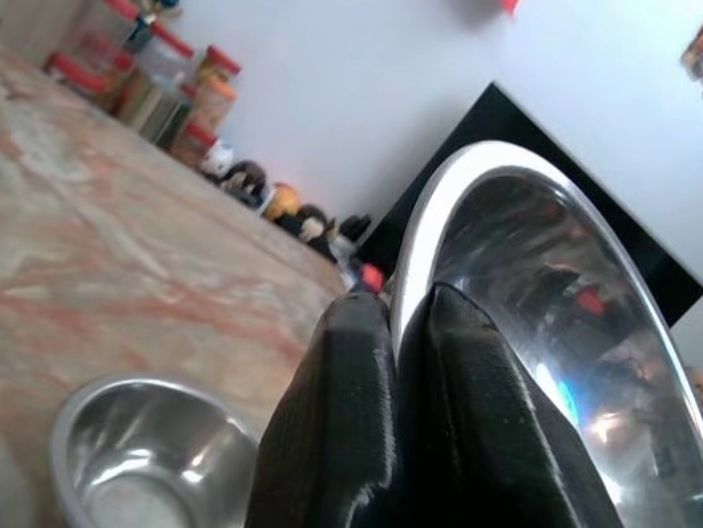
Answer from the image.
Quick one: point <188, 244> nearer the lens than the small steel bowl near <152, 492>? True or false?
False.

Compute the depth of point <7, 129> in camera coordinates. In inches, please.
20.7 in.

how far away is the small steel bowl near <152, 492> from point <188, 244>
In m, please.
0.348 m.

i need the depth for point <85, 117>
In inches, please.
27.7 in.

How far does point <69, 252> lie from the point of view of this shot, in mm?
417 mm.

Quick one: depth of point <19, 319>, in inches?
12.6 in.

